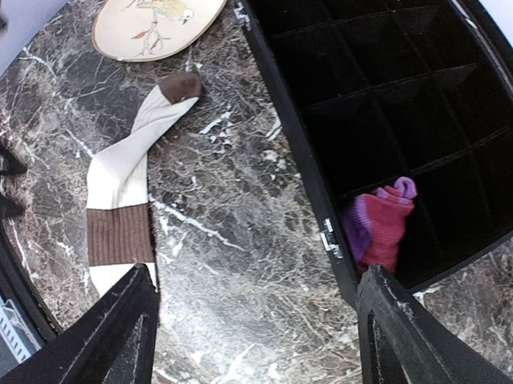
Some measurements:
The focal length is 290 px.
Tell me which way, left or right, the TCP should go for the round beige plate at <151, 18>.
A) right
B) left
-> B
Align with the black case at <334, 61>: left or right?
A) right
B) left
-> A
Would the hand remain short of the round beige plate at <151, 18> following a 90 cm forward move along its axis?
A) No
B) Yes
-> A
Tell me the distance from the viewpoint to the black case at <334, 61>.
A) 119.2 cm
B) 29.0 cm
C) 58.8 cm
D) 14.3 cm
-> B
